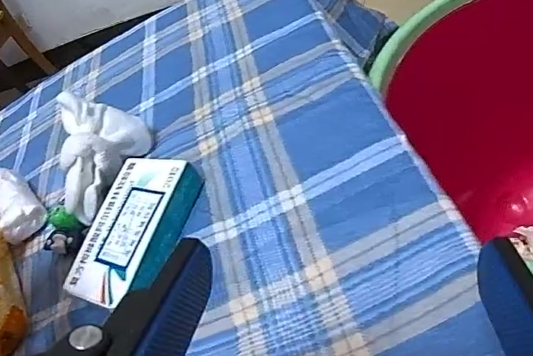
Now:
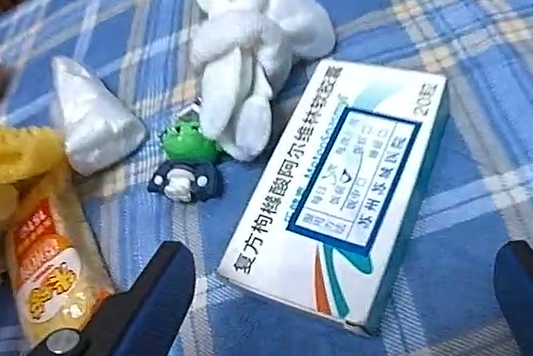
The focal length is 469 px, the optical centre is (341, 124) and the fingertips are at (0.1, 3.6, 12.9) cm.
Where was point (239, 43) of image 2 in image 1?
[79, 154]
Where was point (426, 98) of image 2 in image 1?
[172, 177]
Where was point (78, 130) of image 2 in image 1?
[6, 215]
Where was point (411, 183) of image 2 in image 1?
[152, 230]
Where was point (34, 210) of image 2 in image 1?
out of view
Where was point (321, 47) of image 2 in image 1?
[141, 148]
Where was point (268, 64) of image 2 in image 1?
[100, 165]
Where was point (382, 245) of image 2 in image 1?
[133, 265]
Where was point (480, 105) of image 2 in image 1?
[223, 176]
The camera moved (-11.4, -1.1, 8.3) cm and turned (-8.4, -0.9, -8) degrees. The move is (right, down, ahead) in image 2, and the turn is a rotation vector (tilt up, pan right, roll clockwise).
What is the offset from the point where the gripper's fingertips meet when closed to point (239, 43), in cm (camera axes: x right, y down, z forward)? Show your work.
Match in image 1: (79, 154)
Lens distortion: too large to triangulate
Depth ≈ 17.0 cm
Right of the camera = (x - centre x) · depth / focal length = (239 - 341) · 17.0 / 469 = -3.7 cm
Down from the camera = (y - centre y) · depth / focal length = (43 - 124) · 17.0 / 469 = -2.9 cm
Offset = (right, down, depth) - fingertips = (-3.7, -2.9, 17.0) - (0.1, 3.6, 12.9) = (-3.8, -6.5, 4.1) cm
Between the fingers? no
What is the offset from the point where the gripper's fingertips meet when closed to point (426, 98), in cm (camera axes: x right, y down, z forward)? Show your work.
Match in image 1: (172, 177)
Lens distortion: small
Corrected for the turn = (172, 177) rotated by (8.4, 0.9, 8) degrees = (180, 85)
Disparity in x = 180 - 426 = -246 px
Pixels from centre = 180 - 341 = -161 px
Depth = (focal length · move right - pixels from centre · move ahead) / disparity = (469 · (-11.4) - (-161) · 8.3) / (-246) = (-5346.6 - (-1336.3)) / (-246) = -4010.3 / (-246) = 16.3 cm
Right of the camera = (x - centre x) · depth / focal length = (426 - 341) · 16.3 / 469 = 3.0 cm
Down from the camera = (y - centre y) · depth / focal length = (98 - 124) · 16.3 / 469 = -0.9 cm
Offset = (right, down, depth) - fingertips = (3.0, -0.9, 16.3) - (0.1, 3.6, 12.9) = (2.9, -4.5, 3.4) cm
Between the fingers? no
